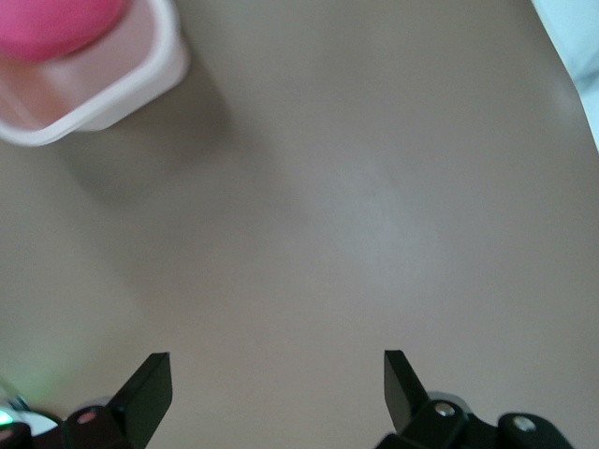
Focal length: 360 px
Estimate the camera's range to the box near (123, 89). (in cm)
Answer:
about 37.0 centimeters
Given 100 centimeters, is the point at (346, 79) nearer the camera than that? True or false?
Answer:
true
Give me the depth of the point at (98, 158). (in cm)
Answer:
about 53.0 centimeters
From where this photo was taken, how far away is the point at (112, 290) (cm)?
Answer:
about 56.7 centimeters
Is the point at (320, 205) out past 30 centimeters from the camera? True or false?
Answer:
true
